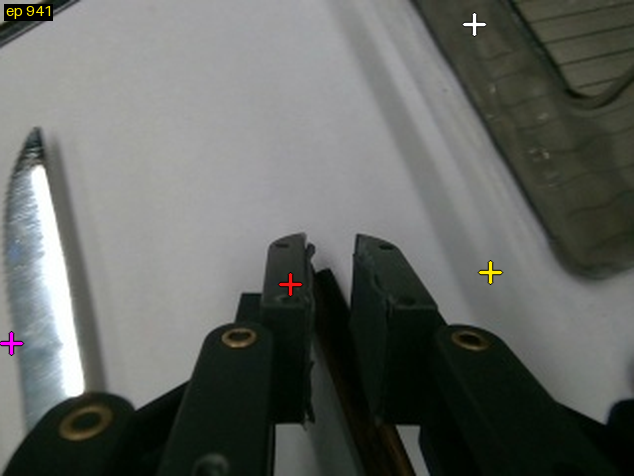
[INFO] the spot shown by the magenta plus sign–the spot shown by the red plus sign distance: 7.4 centimeters
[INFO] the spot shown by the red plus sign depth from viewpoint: 7.4 centimeters
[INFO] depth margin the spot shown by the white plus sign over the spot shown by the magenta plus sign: 3.1 centimeters
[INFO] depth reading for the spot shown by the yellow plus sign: 12.0 centimeters
